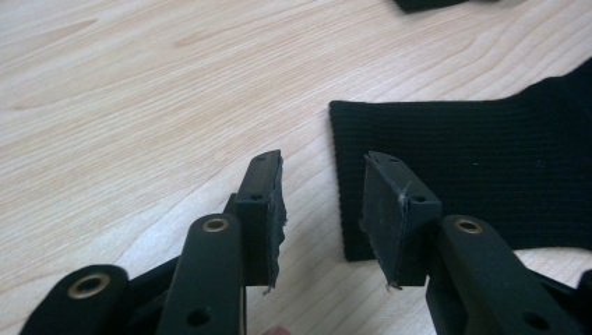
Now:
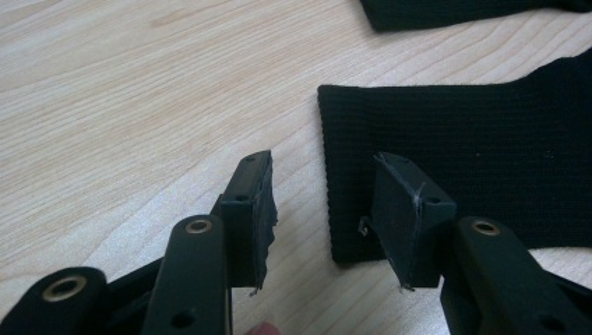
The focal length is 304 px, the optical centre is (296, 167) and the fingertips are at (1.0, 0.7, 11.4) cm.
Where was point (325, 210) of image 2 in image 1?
[337, 214]
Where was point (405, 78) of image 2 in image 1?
[408, 95]
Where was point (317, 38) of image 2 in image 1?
[327, 58]
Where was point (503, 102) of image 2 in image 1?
[497, 117]
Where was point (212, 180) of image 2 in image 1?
[234, 186]
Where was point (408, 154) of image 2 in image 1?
[411, 162]
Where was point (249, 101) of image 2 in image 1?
[265, 115]
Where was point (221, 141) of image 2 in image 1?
[241, 151]
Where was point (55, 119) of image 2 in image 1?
[88, 130]
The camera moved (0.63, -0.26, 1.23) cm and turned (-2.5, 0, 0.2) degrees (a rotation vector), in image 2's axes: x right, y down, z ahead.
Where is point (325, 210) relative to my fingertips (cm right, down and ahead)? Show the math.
Same point in image 1: (337, 214)
Lens distortion: small
Corrected for the turn = (337, 214) rotated by (2.5, 0, -0.2) degrees = (337, 200)
Disparity in x = 337 - 325 = 12 px
Pixels from centre = 337 - 296 = 41 px
Depth = (focal length · move right - pixels from centre · move ahead) / disparity = (304 · 0.63 - 41 · 1.23) / 12 = (191.52 - 50.43) / 12 = 141.09 / 12 = 11.8 cm
Right of the camera = (x - centre x) · depth / focal length = (325 - 296) · 11.8 / 304 = 1.1 cm
Down from the camera = (y - centre y) · depth / focal length = (210 - 167) · 11.8 / 304 = 1.7 cm
Offset = (right, down, depth) - fingertips = (1.1, 1.7, 11.8) - (1.0, 0.7, 11.4) = (0.1, 1.0, 0.4) cm
Is that point where the fingertips would close? maybe
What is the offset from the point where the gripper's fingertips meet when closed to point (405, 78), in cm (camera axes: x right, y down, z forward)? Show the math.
Same point in image 1: (408, 95)
Lens distortion: small
Corrected for the turn = (408, 95) rotated by (2.5, 0, -0.2) degrees = (409, 80)
Disparity in x = 409 - 405 = 4 px, too small to triangulate
Depth ≈ 14.5 cm
Right of the camera = (x - centre x) · depth / focal length = (405 - 296) · 14.5 / 304 = 5.2 cm
Down from the camera = (y - centre y) · depth / focal length = (78 - 167) · 14.5 / 304 = -4.2 cm
Offset = (right, down, depth) - fingertips = (5.2, -4.2, 14.5) - (1.0, 0.7, 11.4) = (4.2, -4.9, 3.1) cm
Is that point where the fingertips would close? no
